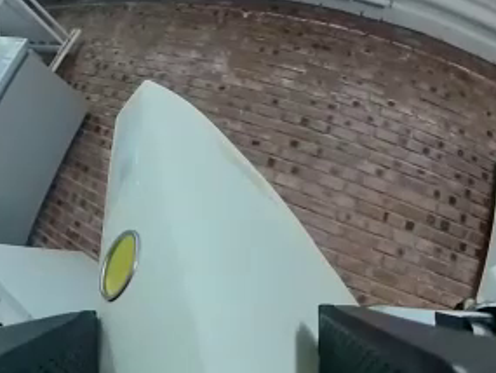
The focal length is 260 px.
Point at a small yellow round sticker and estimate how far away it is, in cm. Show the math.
Pixel: (120, 260)
Edges: (113, 300), (124, 232)
Apparent size = sqrt((124 - 113)^2 + (300 - 232)^2) = 69 px
True size: about 2.7 cm
Depth = focal length * true size / apparent size = 260 * 2.7 / 69 = 10.2 cm
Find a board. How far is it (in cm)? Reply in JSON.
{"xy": [199, 339], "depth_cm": 6.9}
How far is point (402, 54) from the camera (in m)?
1.142
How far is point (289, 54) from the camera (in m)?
1.276
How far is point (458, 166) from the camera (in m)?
0.956
